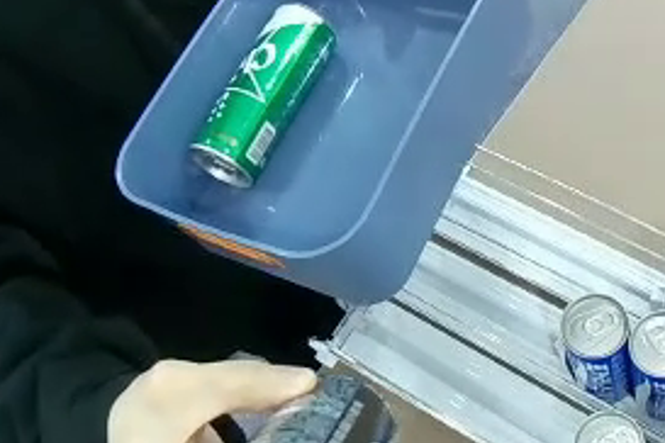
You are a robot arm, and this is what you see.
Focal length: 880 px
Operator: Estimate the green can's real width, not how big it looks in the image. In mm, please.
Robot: 52 mm
